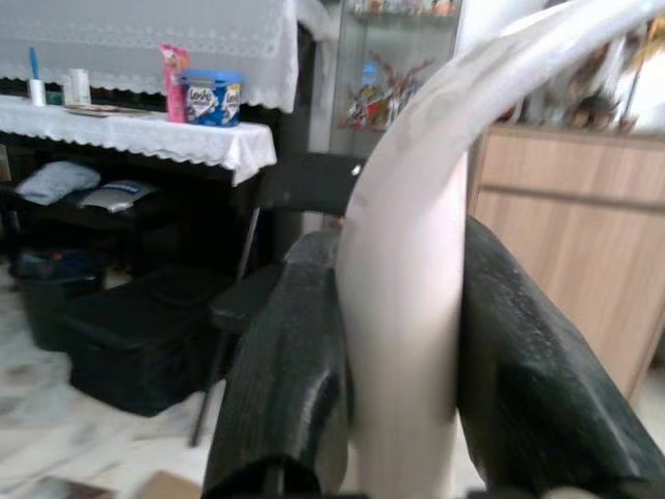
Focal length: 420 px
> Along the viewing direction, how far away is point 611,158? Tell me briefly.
The camera's distance to point 611,158 comes out to 1.071 meters.
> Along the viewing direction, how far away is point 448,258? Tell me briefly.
The camera's distance to point 448,258 comes out to 0.064 meters.
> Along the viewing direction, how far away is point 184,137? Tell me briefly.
The camera's distance to point 184,137 comes out to 1.281 meters.
